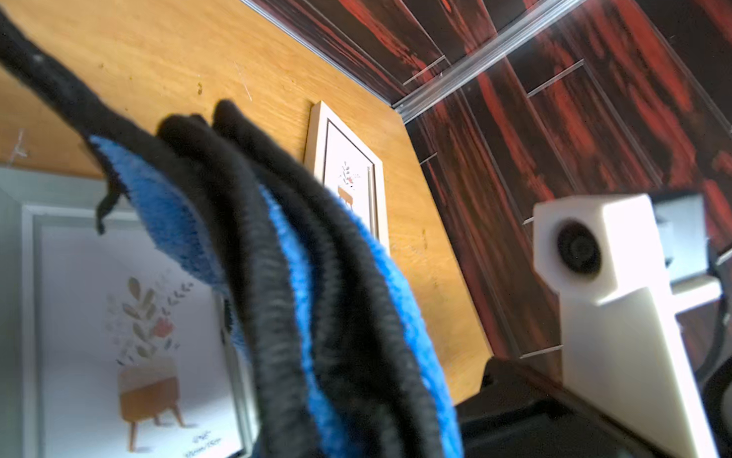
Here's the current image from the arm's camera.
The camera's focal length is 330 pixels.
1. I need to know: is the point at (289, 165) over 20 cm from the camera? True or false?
False.
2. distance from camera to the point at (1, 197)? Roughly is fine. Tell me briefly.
Estimated at 17 cm.
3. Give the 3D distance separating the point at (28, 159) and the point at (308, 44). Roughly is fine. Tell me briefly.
About 45 cm.
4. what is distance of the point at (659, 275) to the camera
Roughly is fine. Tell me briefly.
The point at (659, 275) sits about 10 cm away.
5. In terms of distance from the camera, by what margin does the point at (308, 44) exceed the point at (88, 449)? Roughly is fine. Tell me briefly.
38 cm more distance.
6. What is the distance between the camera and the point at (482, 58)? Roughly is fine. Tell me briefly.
The point at (482, 58) sits about 72 cm away.
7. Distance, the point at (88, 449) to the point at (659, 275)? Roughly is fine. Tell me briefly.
I get 25 cm.
